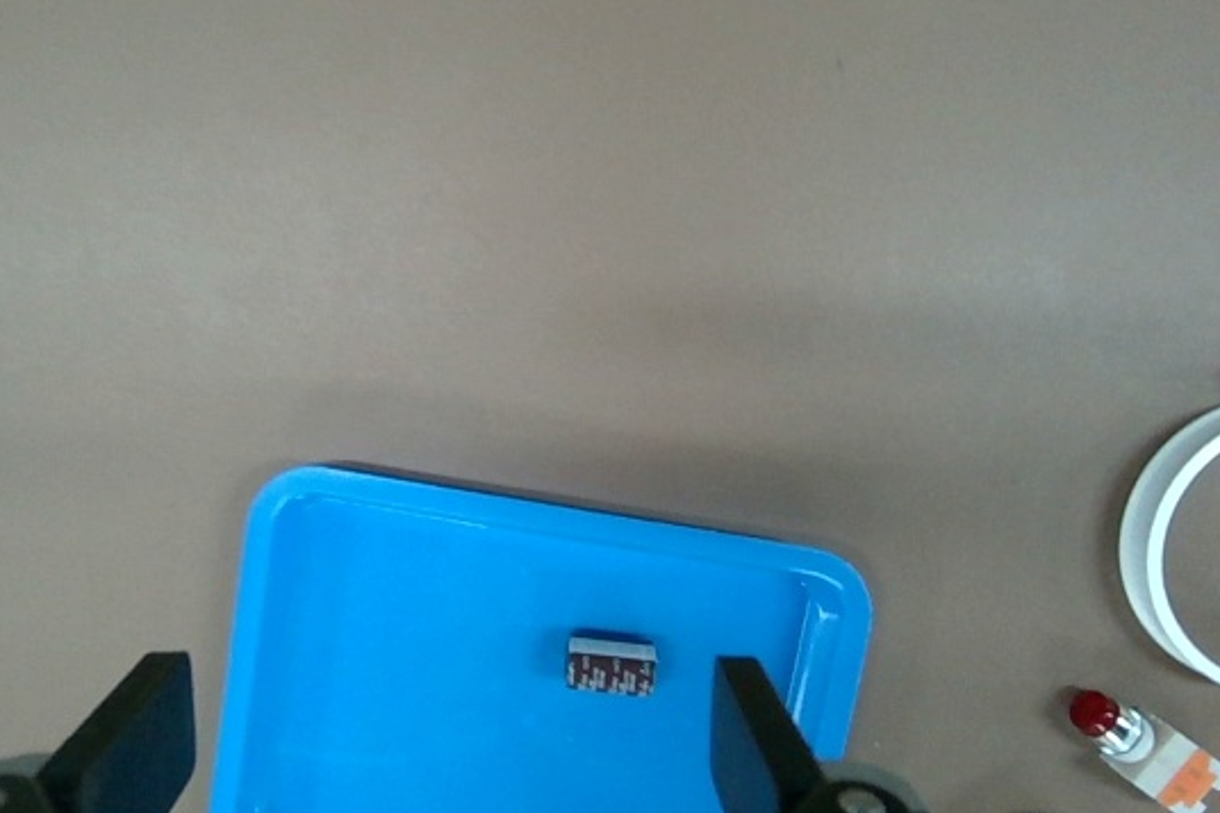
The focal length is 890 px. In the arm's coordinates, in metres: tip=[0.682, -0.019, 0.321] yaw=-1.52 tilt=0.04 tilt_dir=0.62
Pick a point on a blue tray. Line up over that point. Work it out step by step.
Blue tray: pixel (413, 759)
Where the gripper would land: (502, 452)
Error right in the image ≈ -0.054 m
Error up in the image ≈ -0.176 m
Image right, in the arm's axes = (cos(yaw), sin(yaw)) = (cos(-1.52), sin(-1.52)) = (0.051, -0.999)
Image up, in the arm's axes = (-sin(yaw), cos(yaw)) = (0.999, 0.051)
Move = error right × image right + error up × image up = -0.054 × (0.051, -0.999) + (-0.176) × (0.999, 0.051) = (-0.179, 0.045) m
New position = tip + move = (0.682, -0.019) + (-0.179, 0.045) = (0.503, 0.026) m
Length of the move = √((-0.179)² + 0.045²) = 0.185 m
Lined up already (within 0.02 m)? 0.185 ≥ 0.02, so no
